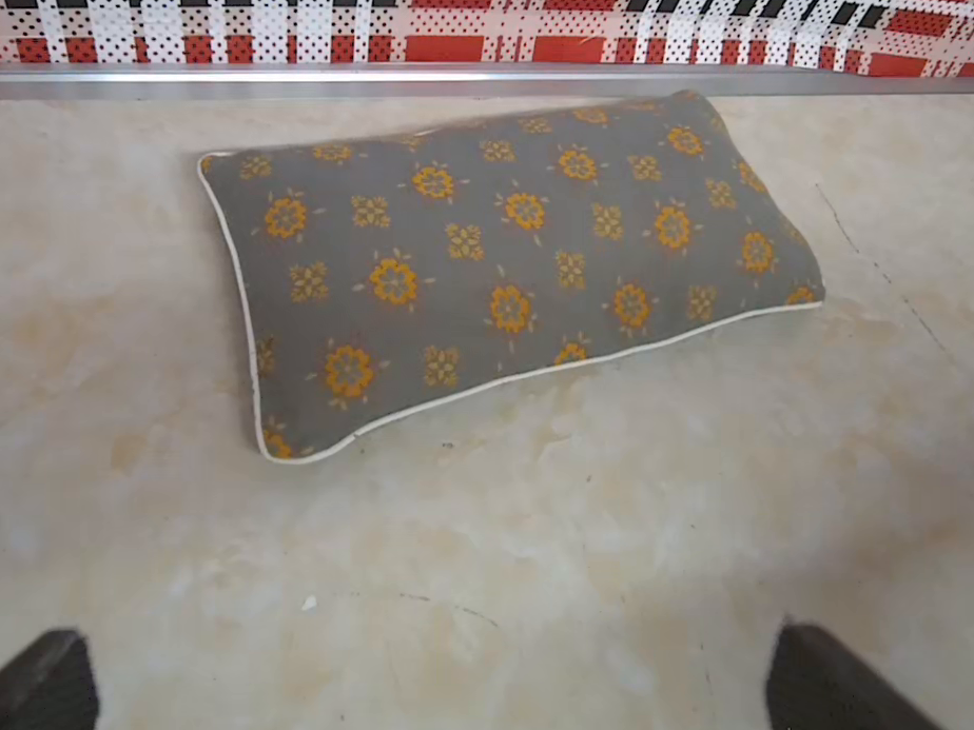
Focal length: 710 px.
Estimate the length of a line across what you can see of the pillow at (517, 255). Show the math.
True span: about 15.2 cm
Opposite edges: (487, 118), (543, 371)
Apparent span = sqrt((543 - 487)^2 + (371 - 118)^2) = 259 px
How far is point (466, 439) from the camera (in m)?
0.378
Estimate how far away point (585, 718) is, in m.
0.313
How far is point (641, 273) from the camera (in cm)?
41.3
